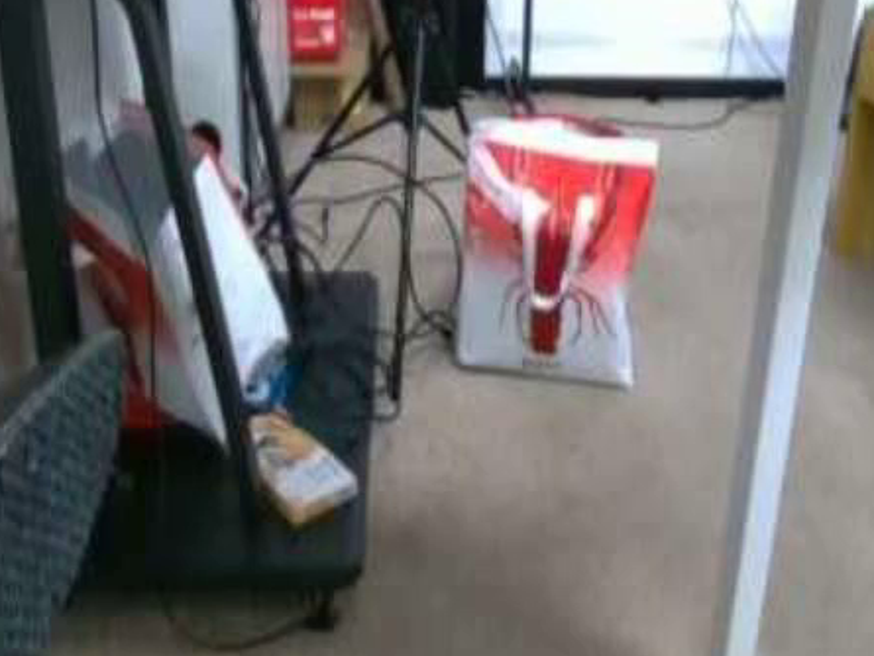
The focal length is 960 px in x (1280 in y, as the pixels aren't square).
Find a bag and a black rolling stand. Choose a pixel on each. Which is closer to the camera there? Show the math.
Bag: at (556, 183), depth: about 147.6 cm
Black rolling stand: at (183, 521), depth: about 112.8 cm
Compare the depths: 112.8 < 147.6
Closer to the camera: black rolling stand
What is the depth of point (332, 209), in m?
2.13
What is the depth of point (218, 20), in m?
1.51
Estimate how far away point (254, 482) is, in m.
1.12
